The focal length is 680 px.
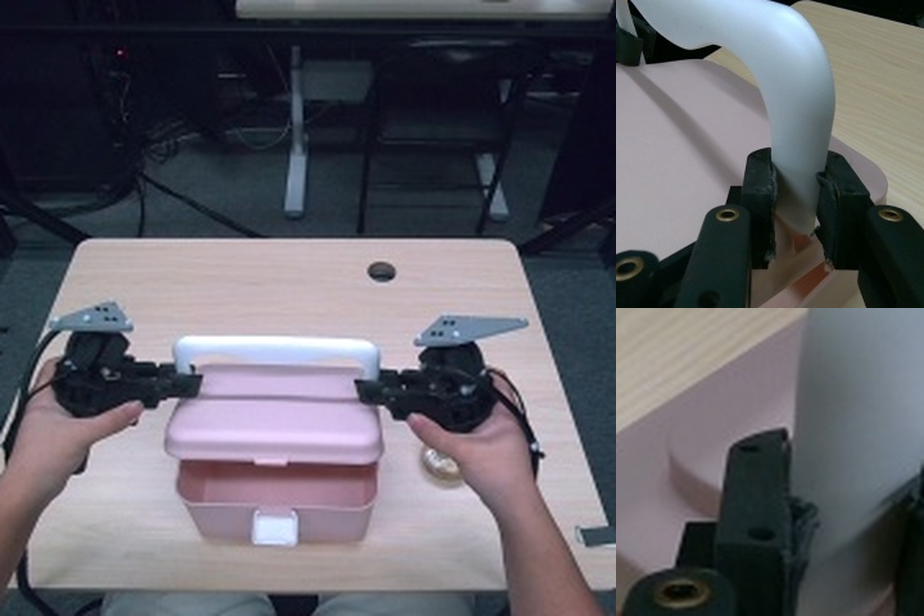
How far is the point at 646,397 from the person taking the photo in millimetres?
361

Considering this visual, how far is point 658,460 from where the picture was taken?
176 mm

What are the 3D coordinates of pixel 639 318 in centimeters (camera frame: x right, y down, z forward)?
(-7.4, -8.2, 39.1)

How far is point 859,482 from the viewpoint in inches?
3.52

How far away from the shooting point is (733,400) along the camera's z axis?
18.2 centimetres

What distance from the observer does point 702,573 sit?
0.075 m

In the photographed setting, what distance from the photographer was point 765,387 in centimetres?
18.4

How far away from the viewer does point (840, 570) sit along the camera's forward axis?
0.313ft

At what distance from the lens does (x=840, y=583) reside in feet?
0.316

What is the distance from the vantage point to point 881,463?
8.8 centimetres

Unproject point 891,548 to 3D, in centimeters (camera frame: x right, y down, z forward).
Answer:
(1.7, 1.2, 9.7)

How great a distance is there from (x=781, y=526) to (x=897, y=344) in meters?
0.025

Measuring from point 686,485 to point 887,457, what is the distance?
83mm

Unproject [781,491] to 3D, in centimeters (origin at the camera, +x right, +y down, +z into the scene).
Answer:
(0.1, 0.4, 8.9)

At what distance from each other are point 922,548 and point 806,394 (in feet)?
0.082
